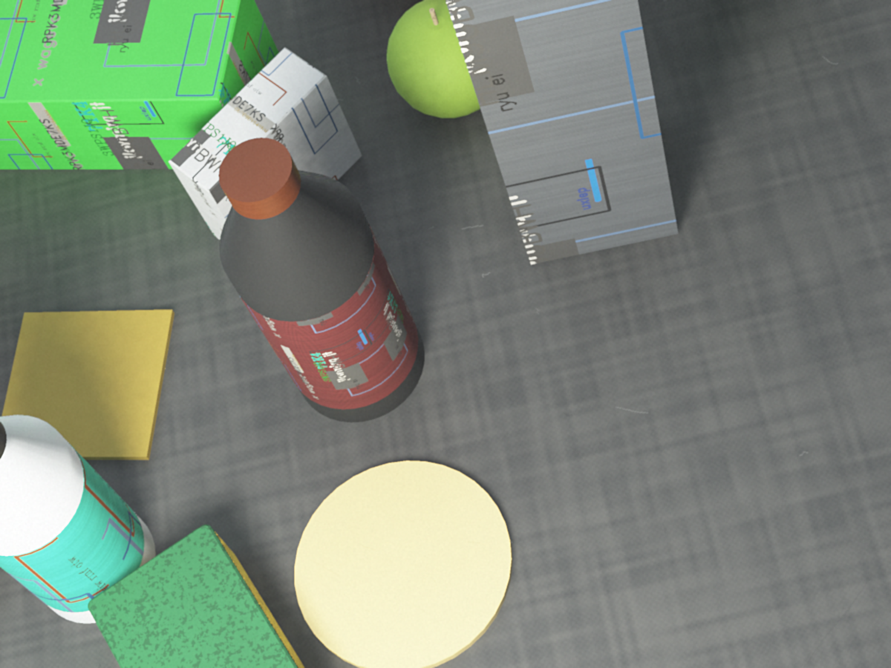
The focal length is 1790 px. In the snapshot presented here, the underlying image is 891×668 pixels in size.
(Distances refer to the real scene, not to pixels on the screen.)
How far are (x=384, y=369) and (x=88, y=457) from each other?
15.6 centimetres

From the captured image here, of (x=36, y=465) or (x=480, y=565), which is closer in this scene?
(x=36, y=465)

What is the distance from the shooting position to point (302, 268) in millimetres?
726

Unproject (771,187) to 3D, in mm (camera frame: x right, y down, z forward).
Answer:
(155, -70, 850)

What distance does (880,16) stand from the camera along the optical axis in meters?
0.882

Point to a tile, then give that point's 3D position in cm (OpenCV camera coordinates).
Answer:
(93,378), at (-17.2, 2.2, 87.3)

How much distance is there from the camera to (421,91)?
34.27 inches

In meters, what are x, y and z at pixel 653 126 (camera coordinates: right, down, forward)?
(0.089, -0.089, 0.768)

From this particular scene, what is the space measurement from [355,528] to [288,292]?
13.1cm

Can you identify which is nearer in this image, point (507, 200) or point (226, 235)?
point (226, 235)

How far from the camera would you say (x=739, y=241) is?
2.756 ft

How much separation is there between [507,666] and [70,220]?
13.26 inches

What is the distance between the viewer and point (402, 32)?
87.2 centimetres

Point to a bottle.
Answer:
(317, 284)

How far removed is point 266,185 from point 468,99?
200 millimetres

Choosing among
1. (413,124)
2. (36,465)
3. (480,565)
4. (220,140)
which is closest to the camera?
(36,465)

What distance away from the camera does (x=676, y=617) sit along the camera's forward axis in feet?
2.503

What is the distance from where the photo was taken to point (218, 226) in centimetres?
87.3

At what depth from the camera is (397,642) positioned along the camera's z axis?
779mm
